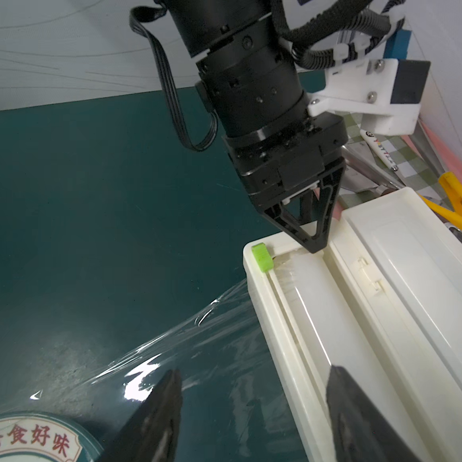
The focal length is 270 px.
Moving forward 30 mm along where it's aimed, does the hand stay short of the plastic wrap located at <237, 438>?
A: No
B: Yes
B
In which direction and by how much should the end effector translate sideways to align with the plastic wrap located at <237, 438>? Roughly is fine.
9 mm left.
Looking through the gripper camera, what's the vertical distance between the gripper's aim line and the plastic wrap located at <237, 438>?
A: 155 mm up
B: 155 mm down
B
